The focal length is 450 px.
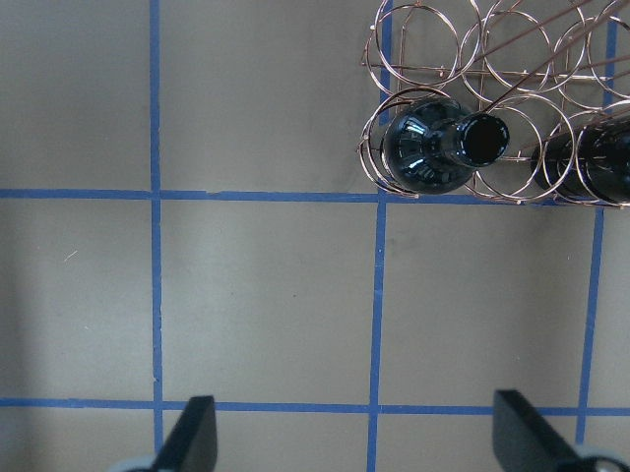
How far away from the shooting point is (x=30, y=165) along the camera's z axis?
0.488 m

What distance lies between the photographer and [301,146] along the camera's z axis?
486 mm

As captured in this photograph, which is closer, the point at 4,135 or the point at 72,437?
the point at 4,135

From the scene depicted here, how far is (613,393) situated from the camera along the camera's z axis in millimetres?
516

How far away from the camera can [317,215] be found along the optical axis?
1.622ft

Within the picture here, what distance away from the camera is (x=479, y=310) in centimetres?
50.5

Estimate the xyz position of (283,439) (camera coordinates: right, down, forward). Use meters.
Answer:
(-0.042, 0.237, 0.521)

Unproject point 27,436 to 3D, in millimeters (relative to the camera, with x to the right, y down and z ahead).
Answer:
(-339, 235, 520)

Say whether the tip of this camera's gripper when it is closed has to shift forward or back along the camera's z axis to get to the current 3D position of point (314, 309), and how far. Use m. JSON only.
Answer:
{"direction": "forward", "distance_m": 0.346}

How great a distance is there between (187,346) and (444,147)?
1.229ft

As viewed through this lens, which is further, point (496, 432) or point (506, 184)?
point (506, 184)

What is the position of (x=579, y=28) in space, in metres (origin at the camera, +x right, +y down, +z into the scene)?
(0.271, -0.216, 0.475)

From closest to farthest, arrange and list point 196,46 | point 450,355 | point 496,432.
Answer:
point 496,432
point 196,46
point 450,355

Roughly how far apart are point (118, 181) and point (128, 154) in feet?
0.101

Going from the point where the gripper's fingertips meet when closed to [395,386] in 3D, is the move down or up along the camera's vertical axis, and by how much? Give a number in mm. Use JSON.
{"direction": "down", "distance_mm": 114}

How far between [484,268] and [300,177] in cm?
22.5

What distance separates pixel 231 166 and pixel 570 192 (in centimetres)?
33.6

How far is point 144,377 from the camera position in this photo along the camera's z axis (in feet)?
1.683

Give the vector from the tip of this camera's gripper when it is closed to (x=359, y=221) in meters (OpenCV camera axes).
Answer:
(0.032, -0.072, 0.336)

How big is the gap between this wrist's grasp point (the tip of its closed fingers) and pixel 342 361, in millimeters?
362

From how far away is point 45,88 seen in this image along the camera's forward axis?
1.572ft

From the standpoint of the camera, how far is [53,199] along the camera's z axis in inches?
19.36

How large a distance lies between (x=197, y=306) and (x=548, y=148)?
1.305ft

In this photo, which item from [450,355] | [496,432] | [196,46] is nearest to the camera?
[496,432]

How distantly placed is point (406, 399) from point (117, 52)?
49.1cm

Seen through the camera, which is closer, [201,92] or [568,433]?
[201,92]

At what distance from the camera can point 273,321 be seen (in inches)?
19.94
